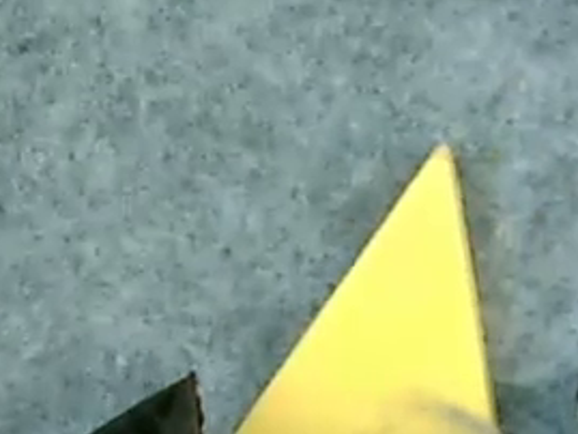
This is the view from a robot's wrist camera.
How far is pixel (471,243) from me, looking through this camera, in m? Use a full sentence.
From the viewpoint of this photo, pixel (471,243) is 0.116 m away.
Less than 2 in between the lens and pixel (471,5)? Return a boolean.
false
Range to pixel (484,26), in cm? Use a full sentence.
Along the camera's viewing axis, pixel (484,26) is 11.3 cm out.
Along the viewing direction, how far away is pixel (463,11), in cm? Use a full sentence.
Pixel (463,11) appears at a camera distance of 11.3 cm.
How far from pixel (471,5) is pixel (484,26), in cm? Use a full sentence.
The vector from pixel (484,26) to pixel (471,5) has a length of 0.3 cm.
